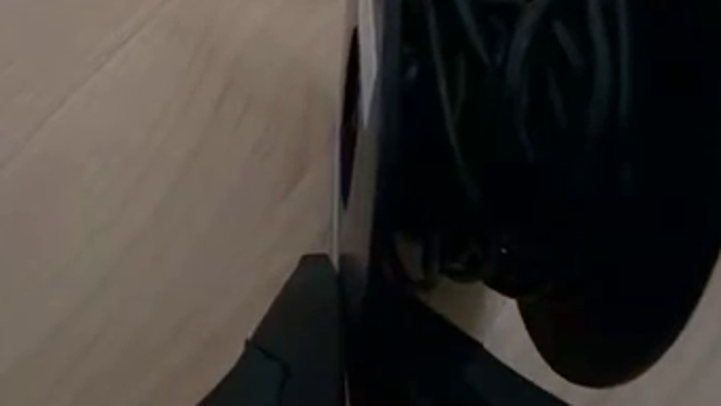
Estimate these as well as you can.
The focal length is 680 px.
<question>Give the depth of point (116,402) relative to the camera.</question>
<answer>around 11.1 centimetres</answer>
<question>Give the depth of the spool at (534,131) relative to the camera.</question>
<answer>around 8.9 centimetres</answer>
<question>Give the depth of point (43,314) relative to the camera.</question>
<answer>around 11.2 centimetres</answer>
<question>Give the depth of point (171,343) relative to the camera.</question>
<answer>around 11.5 centimetres</answer>
